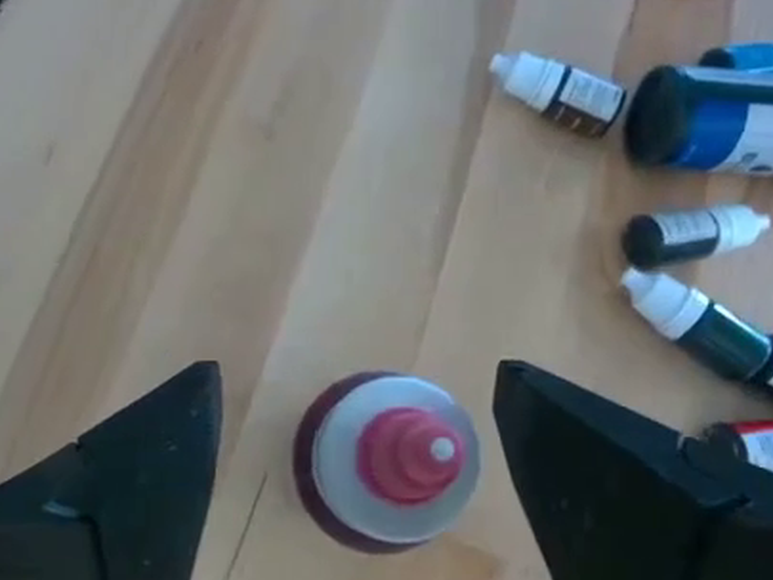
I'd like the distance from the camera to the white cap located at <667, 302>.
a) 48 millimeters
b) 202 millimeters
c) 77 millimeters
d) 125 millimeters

b)

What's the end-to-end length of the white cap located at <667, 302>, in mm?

24 millimeters.

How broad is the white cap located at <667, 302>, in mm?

16 millimeters.

